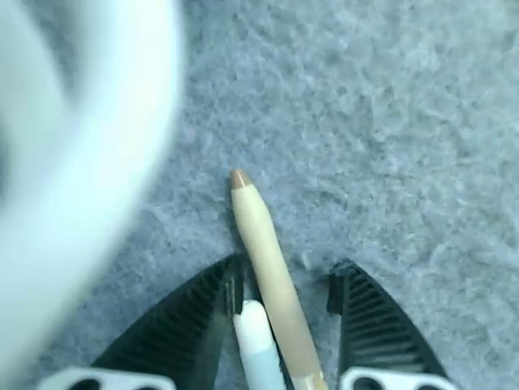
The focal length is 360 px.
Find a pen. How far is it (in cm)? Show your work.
Pixel: (258, 345)
Edges: (239, 351), (275, 342)
Span in the image = √((275 − 239)² + (351 − 342)²) = 37 px
Physical span ≈ 1.2 cm
Depth = focal length × physical span / span in the image = 360 × 1.2 / 37 = 11.7 cm
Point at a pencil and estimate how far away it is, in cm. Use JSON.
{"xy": [263, 236], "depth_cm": 11.5}
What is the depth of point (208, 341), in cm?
9.2
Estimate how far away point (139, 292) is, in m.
0.12
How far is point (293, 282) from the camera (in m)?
0.12
